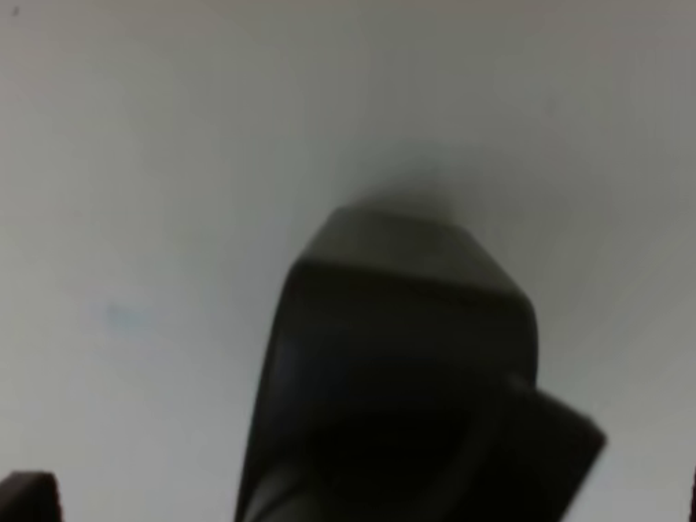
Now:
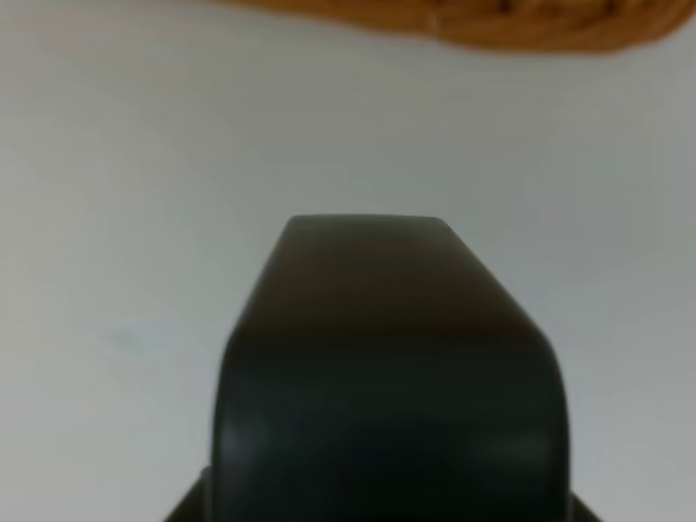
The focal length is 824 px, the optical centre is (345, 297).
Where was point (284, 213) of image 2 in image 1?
[343, 175]
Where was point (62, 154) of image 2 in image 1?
[65, 109]
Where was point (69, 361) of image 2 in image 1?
[89, 361]
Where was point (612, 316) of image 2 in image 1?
out of view
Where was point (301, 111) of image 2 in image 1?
[362, 43]
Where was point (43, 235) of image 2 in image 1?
[48, 211]
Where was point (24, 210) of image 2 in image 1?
[23, 181]
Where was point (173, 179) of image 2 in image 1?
[203, 136]
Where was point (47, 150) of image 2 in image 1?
[46, 104]
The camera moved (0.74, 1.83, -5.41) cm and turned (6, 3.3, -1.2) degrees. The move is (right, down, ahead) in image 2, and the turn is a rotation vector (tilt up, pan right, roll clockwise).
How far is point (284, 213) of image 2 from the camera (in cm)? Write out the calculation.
Match in image 1: (343, 175)
Lens distortion: small
Corrected for the turn = (343, 175) rotated by (-6, -3.3, 1.2) degrees = (297, 262)
Disparity in y = 262 − 213 = 49 px
Pixels from centre = 262 − 297 = -35 px
Depth = (focal length × move down − pixels from centre × move ahead) ÷ disparity = (824 × 1.83 − (-35) × (-5.41)) ÷ 49 = (1507.92 − 189.35) ÷ 49 = 1318.57 ÷ 49 = 26.9 cm
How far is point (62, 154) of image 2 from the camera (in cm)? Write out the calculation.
Match in image 1: (65, 109)
Lens distortion: small
Corrected for the turn = (65, 109) rotated by (-6, -3.3, 1.2) degrees = (20, 189)
Disparity in x = 20 − 62 = -42 px
Pixels from centre = 20 − 345 = -325 px
Depth = (focal length × move right − pixels from centre × move ahead) ÷ disparity = (824 × 0.74 − (-325) × (-5.41)) ÷ (-42) = (609.76 − 1758.25) ÷ (-42) = -1148.49 ÷ (-42) = 27.3 cm
